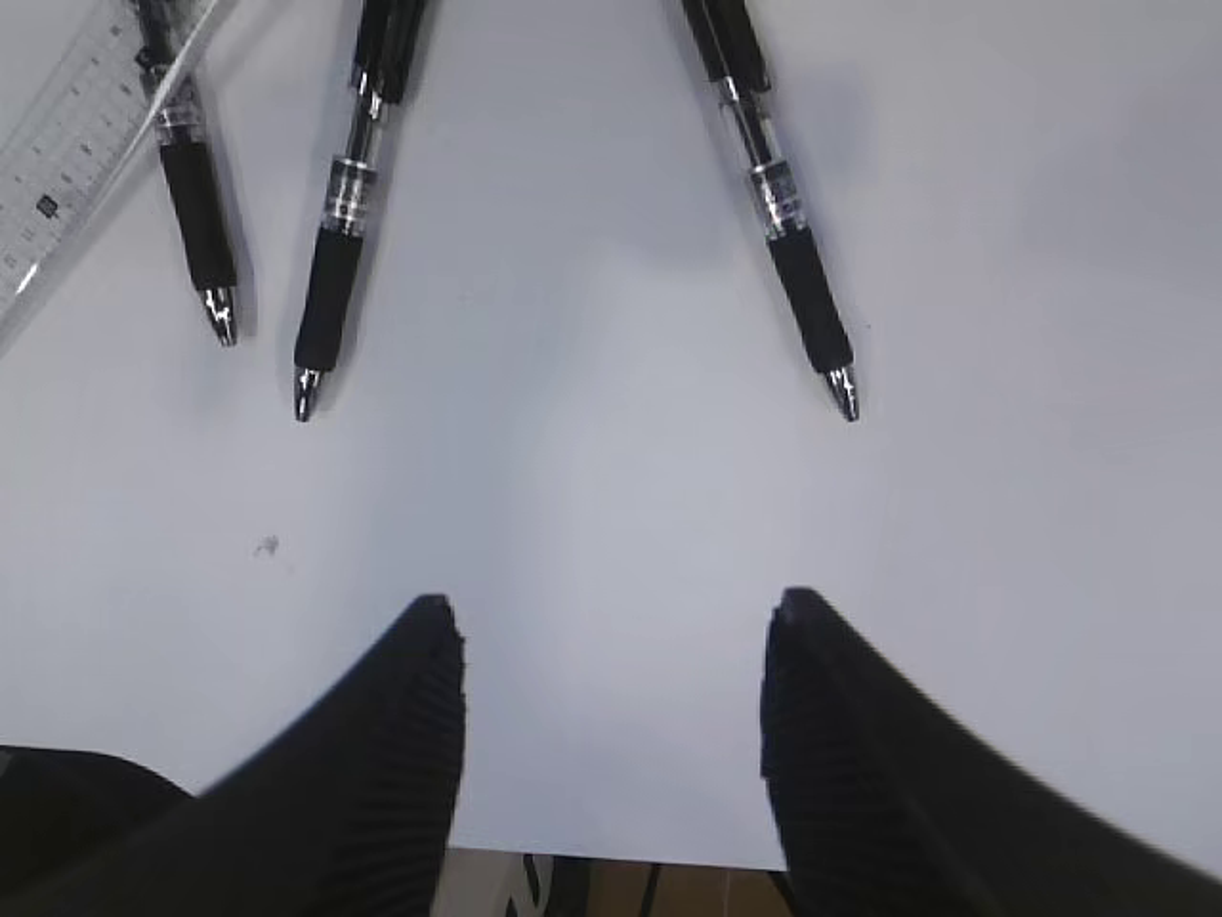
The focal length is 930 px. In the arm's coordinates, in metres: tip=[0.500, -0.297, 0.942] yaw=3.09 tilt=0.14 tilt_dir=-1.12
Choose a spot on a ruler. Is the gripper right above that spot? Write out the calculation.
Ruler: pixel (83, 128)
Spot straight below the gripper: (631, 354)
Offset right in the image ≈ -0.145 m
Offset up in the image ≈ 0.060 m
Image right, in the arm's axes = (cos(yaw), sin(yaw)) = (cos(3.09), sin(3.09)) = (-0.999, 0.052)
Image up, in the arm's axes = (-sin(yaw), cos(yaw)) = (-0.052, -0.999)
Move = offset right × image right + offset up × image up = -0.145 × (-0.999, 0.052) + 0.060 × (-0.052, -0.999) = (0.142, -0.067) m
Goal = tip + move = (0.500, -0.297) + (0.142, -0.067) = (0.642, -0.364) m
Length of the move = √(0.142² + (-0.067)²) = 0.157 m
Lined up (within 0.02 m)? 0.157 ≥ 0.02, so no
